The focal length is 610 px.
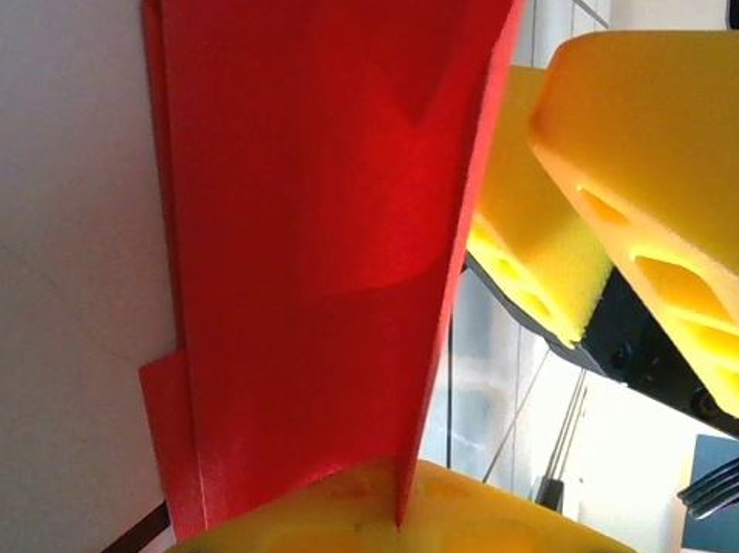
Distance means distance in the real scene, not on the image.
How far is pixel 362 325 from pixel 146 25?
0.052 m

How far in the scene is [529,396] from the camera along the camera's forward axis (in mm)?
329

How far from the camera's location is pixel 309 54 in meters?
0.083

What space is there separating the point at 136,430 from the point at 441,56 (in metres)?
0.066

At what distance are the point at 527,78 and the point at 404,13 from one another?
0.108 ft

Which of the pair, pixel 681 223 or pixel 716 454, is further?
pixel 716 454

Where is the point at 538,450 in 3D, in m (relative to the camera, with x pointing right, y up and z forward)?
(0.106, -0.109, 0.382)

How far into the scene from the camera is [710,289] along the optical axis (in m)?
0.077

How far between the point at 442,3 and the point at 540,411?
32.2cm

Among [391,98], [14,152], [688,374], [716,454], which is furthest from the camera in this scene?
[716,454]

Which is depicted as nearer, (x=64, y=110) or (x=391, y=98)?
(x=64, y=110)

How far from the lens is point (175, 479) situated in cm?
8.2

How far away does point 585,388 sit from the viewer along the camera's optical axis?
63.3cm

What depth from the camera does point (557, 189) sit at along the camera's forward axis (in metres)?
0.117

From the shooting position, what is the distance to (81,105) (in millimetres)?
63

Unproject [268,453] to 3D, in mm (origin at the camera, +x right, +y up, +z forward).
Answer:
(-16, -28, 96)

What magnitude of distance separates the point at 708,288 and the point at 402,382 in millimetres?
46

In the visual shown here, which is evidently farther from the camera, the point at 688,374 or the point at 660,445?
the point at 660,445

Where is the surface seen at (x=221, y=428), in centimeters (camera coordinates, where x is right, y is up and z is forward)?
(-2.1, -2.2, 8.8)

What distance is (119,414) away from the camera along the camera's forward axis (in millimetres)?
72

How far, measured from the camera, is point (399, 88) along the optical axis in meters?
0.091

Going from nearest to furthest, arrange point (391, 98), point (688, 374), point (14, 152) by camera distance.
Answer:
point (14, 152) < point (391, 98) < point (688, 374)
